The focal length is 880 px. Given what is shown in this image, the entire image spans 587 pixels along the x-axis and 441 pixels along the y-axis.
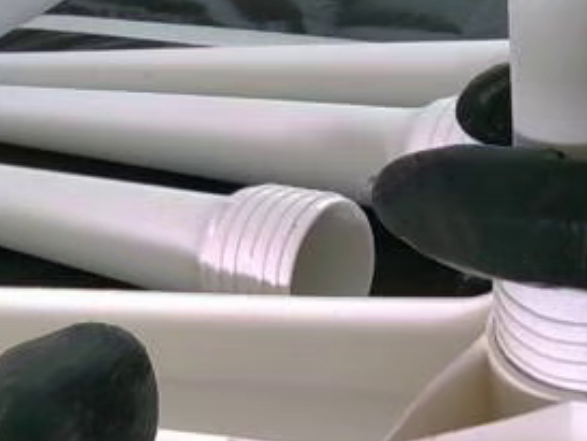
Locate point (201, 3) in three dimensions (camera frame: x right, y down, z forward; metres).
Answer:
(-0.069, -0.161, 0.675)

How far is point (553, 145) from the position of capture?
0.164 metres

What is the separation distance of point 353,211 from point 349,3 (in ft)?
1.160

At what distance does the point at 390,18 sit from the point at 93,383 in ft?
1.717

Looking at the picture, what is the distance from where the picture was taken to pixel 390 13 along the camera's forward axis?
0.581 meters

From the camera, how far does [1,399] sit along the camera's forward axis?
0.238 feet

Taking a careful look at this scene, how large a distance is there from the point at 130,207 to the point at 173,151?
0.088m

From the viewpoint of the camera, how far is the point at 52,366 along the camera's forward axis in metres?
0.080

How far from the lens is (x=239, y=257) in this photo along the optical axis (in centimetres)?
29.6

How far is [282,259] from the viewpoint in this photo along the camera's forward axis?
0.922 ft

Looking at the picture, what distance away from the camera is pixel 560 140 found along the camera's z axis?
163mm

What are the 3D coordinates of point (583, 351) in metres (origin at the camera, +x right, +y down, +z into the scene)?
(0.062, 0.028, 0.183)

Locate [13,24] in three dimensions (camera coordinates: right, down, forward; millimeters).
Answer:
(-204, -141, 658)

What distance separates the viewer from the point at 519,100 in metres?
0.169

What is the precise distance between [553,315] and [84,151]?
345 mm

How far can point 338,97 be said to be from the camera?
0.434m
